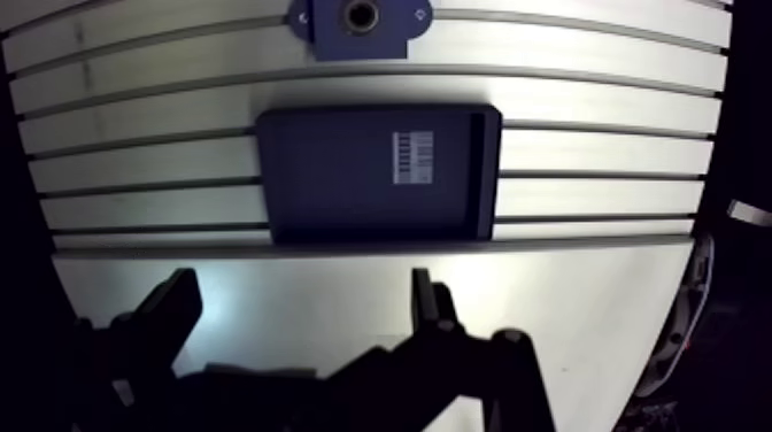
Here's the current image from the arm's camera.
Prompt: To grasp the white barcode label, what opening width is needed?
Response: Roughly 3.6 cm

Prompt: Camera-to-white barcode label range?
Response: Roughly 39.1 cm

